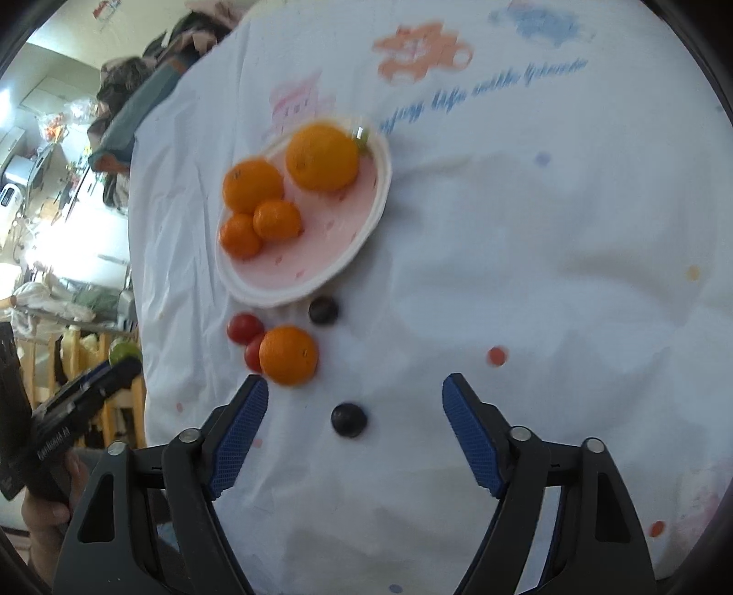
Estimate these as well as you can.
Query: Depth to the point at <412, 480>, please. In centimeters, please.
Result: 14.4 cm
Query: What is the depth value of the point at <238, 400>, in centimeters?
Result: 9.2 cm
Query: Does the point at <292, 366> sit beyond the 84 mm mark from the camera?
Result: yes
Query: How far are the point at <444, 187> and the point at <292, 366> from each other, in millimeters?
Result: 163 mm
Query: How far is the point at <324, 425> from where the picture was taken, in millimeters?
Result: 190 mm
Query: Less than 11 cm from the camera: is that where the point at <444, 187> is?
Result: no
